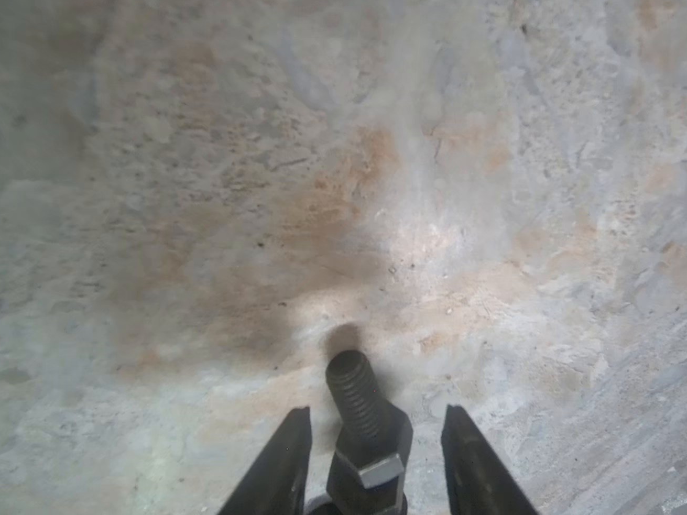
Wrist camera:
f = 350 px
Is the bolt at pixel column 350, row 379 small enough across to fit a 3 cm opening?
Yes.
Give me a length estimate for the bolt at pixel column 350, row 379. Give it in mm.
My estimate is 28 mm.
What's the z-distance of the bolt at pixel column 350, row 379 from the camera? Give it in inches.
Looks like 4.0 in.
